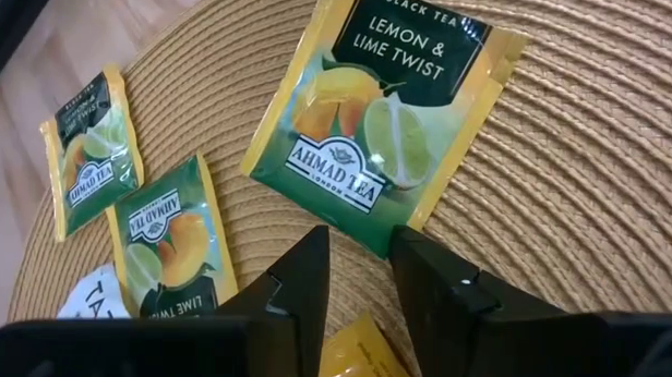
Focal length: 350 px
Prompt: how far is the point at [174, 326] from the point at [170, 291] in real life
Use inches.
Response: Somewhere around 3.9in.

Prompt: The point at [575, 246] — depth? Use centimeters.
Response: It's about 8.0cm away.

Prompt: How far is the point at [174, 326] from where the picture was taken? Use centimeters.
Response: The point at [174, 326] sits about 3.5cm away.

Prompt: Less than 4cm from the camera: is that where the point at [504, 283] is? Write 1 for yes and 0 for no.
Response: 0

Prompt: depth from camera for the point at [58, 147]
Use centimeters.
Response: I'd estimate 17.3cm.

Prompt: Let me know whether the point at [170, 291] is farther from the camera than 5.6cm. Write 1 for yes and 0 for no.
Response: 1

